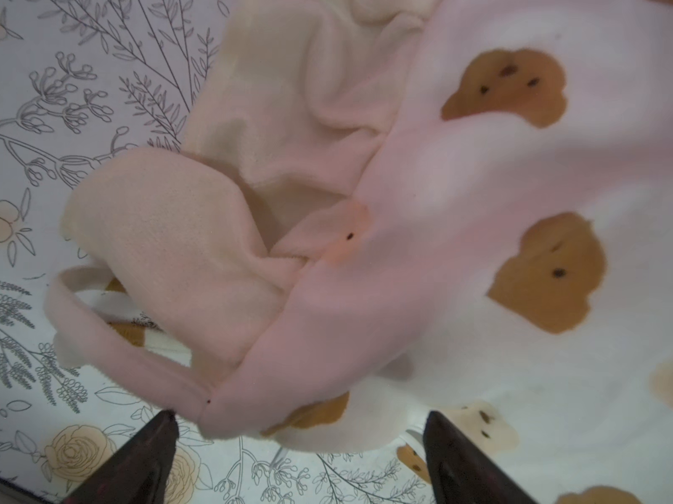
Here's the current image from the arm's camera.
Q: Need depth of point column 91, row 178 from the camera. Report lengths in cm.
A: 11.1 cm
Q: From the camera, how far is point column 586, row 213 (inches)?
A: 3.5 in
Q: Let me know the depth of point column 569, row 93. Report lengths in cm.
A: 9.5 cm
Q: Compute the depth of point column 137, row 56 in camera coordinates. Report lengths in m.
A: 0.124 m
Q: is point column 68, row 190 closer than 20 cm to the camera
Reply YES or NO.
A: YES
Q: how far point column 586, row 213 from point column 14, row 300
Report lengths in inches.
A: 8.6 in
